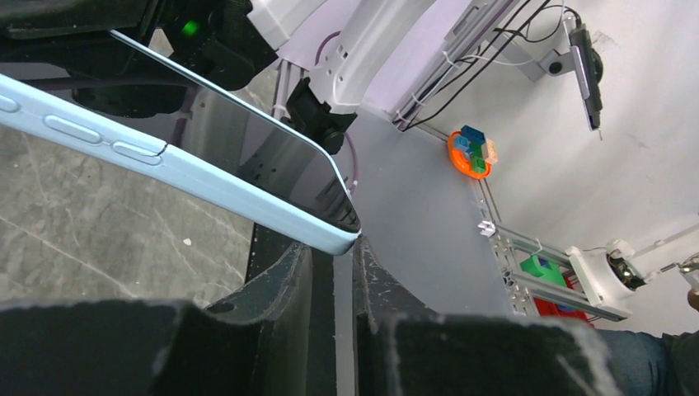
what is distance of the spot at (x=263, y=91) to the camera 64.4 cm
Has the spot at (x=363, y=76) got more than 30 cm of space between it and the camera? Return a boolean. true
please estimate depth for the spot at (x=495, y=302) 64.7 cm
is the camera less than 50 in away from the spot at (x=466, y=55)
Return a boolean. true
